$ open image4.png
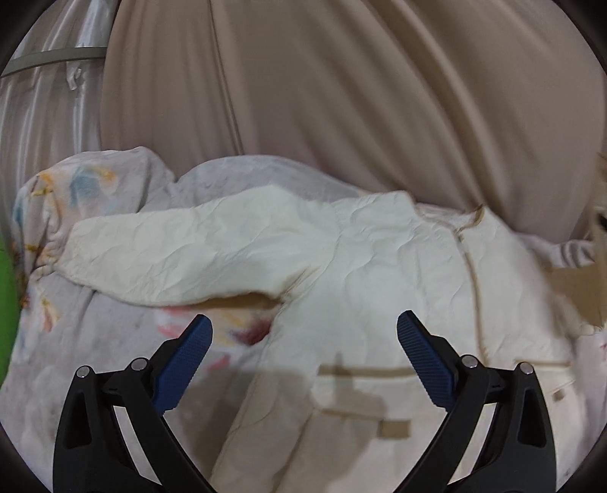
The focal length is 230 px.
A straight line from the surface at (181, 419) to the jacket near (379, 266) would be 296 millimetres long.
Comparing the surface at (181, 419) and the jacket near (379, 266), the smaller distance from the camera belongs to the surface at (181, 419).
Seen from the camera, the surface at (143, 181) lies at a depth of 383 millimetres.
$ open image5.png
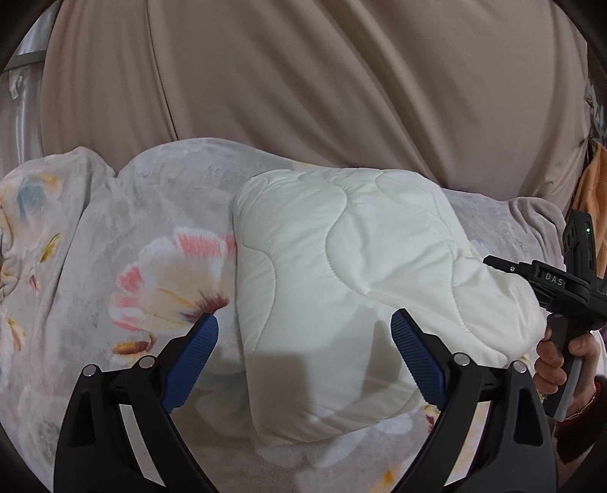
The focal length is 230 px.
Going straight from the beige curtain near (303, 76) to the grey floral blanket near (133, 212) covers 343 millimetres.
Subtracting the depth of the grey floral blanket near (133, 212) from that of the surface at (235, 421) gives -141 millimetres.
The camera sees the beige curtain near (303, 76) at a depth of 296 millimetres.
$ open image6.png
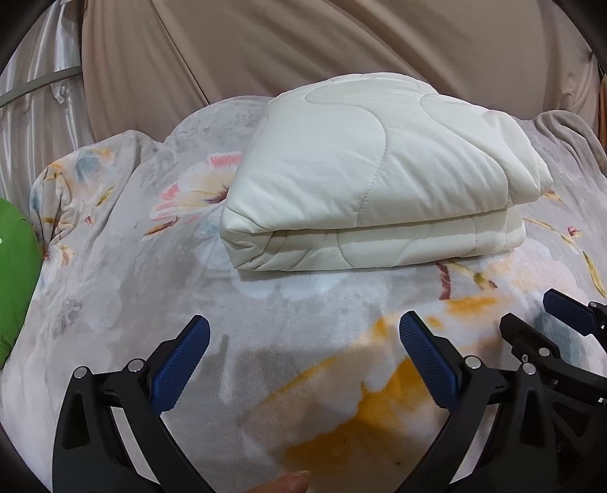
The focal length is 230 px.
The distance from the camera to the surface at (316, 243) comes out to 153 millimetres.
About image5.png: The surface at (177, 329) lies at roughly 205 millimetres from the camera.
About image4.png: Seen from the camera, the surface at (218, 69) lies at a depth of 297 millimetres.
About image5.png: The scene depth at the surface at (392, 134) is 389 millimetres.
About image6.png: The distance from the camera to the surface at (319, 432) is 96 millimetres.
